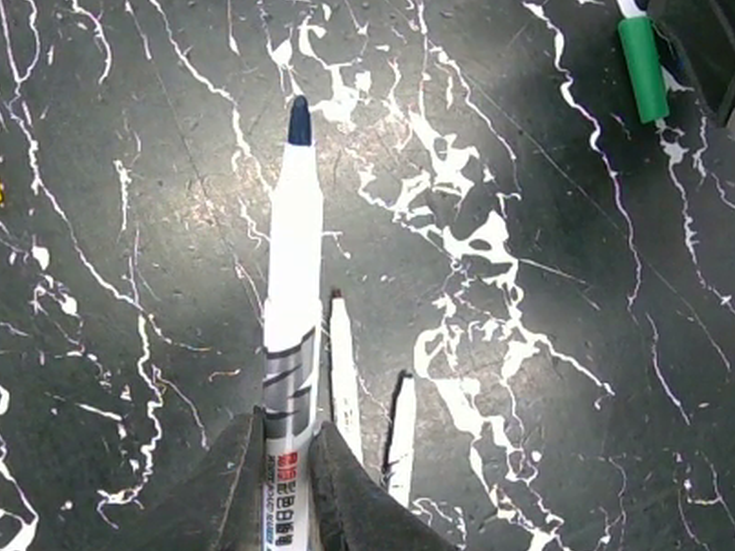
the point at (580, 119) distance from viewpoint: 31.4 cm
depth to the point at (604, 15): 31.6 cm
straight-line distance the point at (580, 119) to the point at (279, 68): 12.6 cm
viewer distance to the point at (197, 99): 28.4 cm
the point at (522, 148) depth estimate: 30.9 cm
